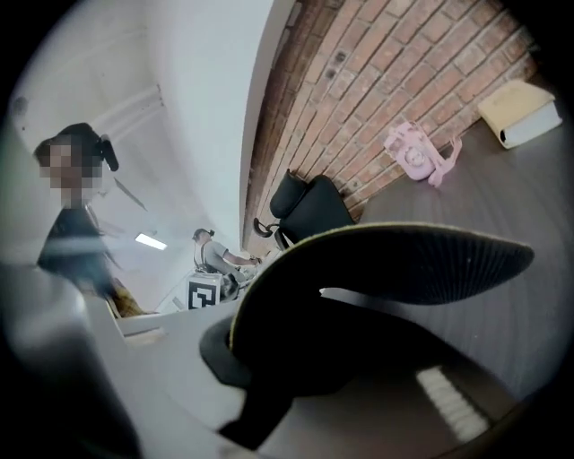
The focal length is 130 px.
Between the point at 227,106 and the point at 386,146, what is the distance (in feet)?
2.31

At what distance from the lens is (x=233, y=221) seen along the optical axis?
1933 millimetres

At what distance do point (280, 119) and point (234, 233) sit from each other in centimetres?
236.4

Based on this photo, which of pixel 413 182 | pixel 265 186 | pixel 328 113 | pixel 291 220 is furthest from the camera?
pixel 265 186

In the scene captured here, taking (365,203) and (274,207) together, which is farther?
(274,207)

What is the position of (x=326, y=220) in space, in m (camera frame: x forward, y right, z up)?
(0.688, 0.187, 0.023)

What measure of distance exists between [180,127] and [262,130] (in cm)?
102.3

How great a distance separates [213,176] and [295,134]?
1.00m

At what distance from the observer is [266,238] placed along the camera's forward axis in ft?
6.26

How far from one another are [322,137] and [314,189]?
0.25 m

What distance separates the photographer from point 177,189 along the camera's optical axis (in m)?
2.34

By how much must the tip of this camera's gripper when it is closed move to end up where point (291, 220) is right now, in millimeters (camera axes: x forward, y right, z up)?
(763, 20, 88)

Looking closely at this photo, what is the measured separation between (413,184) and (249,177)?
109.8 centimetres

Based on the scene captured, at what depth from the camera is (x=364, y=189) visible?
56.6 centimetres

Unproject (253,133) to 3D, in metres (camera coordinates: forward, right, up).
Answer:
(0.644, -0.199, 0.504)

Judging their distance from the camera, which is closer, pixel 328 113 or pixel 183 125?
pixel 328 113

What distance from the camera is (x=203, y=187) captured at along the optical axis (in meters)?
1.75

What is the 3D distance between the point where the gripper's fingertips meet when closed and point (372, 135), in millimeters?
568

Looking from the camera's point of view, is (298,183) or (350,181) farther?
(298,183)

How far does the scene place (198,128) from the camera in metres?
0.77

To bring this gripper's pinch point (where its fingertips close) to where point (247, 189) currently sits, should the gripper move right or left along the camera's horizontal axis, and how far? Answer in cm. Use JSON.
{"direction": "left", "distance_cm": 38.3}

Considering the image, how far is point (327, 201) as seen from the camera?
0.64 m

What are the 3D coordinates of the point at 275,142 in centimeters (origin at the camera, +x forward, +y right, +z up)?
(68.3, -7.9, 46.4)

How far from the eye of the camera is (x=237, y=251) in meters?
3.78

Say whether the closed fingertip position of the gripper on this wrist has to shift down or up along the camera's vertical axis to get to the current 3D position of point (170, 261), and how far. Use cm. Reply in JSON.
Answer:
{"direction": "down", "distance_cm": 102.2}

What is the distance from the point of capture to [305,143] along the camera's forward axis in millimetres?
591

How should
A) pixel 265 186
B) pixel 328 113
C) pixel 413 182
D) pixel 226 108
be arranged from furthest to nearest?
pixel 265 186, pixel 226 108, pixel 328 113, pixel 413 182
